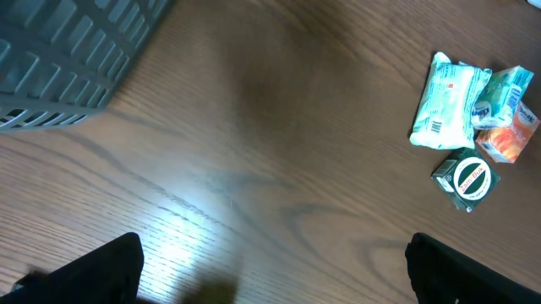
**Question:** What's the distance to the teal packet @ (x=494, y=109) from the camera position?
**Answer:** I'd estimate 33.1 centimetres.

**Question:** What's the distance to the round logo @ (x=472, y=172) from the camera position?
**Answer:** I'd estimate 35.4 centimetres.

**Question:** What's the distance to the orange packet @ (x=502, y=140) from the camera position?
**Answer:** I'd estimate 35.3 centimetres.

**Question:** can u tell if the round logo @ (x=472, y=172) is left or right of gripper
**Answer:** The round logo @ (x=472, y=172)? right.

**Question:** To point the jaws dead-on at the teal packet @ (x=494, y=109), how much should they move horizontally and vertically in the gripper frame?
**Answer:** The in-plane displacement from the gripper axis to the teal packet @ (x=494, y=109) amounts to 27.0 centimetres to the right and 2.6 centimetres down.

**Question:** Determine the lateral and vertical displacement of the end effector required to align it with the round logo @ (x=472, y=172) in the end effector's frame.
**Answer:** The in-plane displacement from the gripper axis to the round logo @ (x=472, y=172) amounts to 25.9 centimetres to the right and 10.7 centimetres down.

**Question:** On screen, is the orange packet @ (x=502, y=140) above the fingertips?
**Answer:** Yes.

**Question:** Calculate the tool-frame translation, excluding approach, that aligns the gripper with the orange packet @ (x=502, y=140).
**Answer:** Shift 29.9 centimetres to the right and 6.9 centimetres down.

